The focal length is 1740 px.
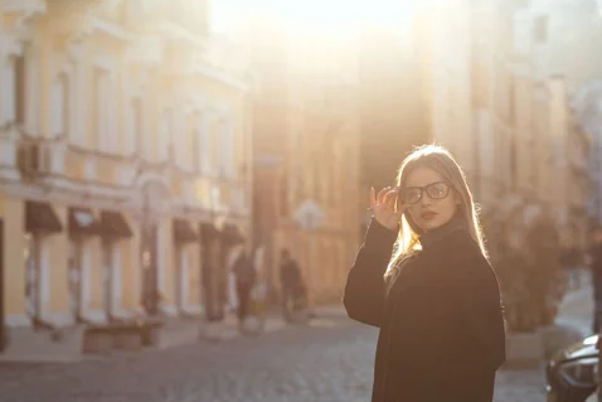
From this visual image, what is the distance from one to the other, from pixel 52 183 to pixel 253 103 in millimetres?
23749

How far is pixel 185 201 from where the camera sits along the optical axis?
45.9 meters

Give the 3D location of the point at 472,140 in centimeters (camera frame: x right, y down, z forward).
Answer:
(755, -266, 7666)

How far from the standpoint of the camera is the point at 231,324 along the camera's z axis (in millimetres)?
40584

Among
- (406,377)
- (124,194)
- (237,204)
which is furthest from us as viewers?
(237,204)

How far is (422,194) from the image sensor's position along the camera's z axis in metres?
5.56

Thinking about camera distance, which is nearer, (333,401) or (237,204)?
(333,401)

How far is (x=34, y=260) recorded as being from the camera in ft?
114

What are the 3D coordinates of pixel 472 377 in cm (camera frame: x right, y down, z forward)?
(53, 54, 534)

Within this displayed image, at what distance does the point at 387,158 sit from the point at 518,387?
52.1 m

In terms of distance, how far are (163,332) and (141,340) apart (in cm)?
748

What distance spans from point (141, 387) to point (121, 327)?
332 inches

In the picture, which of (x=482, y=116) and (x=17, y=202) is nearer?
(x=17, y=202)

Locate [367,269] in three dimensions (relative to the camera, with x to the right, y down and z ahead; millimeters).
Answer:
(218, 225, 5753)

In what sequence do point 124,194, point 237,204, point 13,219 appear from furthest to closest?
point 237,204 → point 124,194 → point 13,219

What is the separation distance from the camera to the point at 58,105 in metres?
36.2

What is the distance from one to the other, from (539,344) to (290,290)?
20098 millimetres

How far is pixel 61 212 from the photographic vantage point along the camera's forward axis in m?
36.2

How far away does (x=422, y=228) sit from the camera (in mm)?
5628

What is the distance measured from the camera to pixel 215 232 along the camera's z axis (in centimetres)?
4815

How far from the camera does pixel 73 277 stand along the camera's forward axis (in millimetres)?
37161

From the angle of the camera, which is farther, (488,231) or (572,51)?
(488,231)

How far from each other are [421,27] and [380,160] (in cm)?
948
